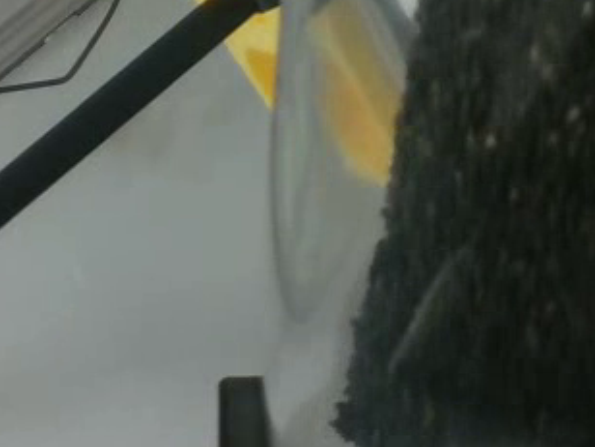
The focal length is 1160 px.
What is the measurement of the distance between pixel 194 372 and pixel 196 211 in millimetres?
296

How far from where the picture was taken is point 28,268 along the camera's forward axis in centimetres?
155.8

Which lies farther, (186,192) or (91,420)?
(186,192)

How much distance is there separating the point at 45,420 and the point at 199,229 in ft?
0.970

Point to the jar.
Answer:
(543,140)

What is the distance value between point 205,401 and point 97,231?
0.451 m

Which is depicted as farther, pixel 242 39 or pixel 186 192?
pixel 186 192

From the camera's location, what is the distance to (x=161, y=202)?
1.508m

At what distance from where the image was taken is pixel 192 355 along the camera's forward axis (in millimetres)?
1222

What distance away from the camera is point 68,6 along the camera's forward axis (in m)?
2.346

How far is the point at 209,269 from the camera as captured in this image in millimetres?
1328

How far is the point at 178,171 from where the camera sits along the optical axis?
154.8 cm

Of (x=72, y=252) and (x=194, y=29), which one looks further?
(x=72, y=252)

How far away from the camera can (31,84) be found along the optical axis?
2065 millimetres

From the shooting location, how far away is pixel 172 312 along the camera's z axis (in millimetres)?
1298

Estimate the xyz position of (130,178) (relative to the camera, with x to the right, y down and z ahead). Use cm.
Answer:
(-23.1, -6.2, 160.0)

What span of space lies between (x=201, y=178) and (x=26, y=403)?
1.213 ft

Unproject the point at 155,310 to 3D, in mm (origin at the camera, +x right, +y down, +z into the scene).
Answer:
(-161, 99, 1320)
